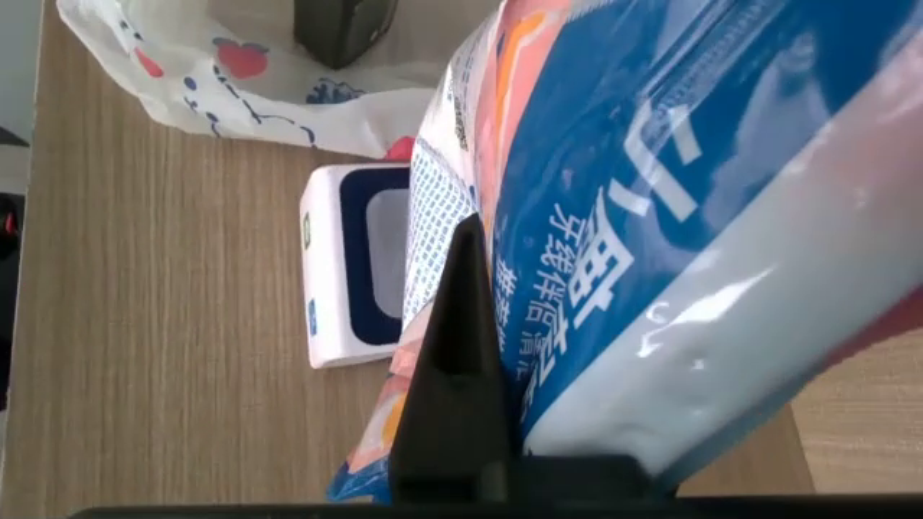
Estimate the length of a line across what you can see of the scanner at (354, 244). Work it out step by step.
Real size ~ 9.2 cm
Edges: (354, 165), (354, 364)
Size in the image = 364 - 165 = 199 px
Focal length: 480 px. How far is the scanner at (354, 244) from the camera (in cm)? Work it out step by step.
Distance from the camera = focal length * real size / size in the image = 480 * 9.2 / 199 = 22.2 cm
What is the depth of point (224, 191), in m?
0.258
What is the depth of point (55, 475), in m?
0.202
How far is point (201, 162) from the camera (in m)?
0.258
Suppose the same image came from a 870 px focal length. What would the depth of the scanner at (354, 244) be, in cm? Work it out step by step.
Distance from the camera = focal length * real size / size in the image = 870 * 9.2 / 199 = 40.2 cm
